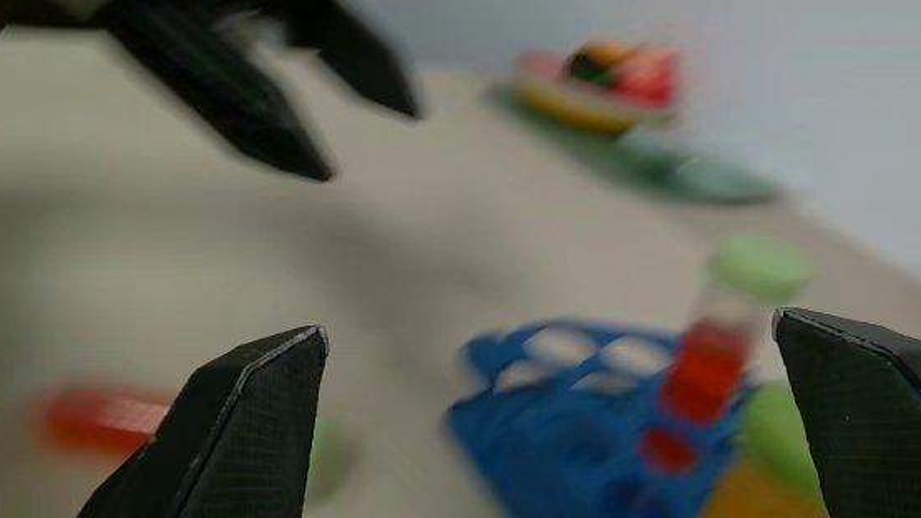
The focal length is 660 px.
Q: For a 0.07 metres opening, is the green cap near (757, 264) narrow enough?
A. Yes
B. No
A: A
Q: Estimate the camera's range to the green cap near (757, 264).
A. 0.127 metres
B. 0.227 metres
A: B
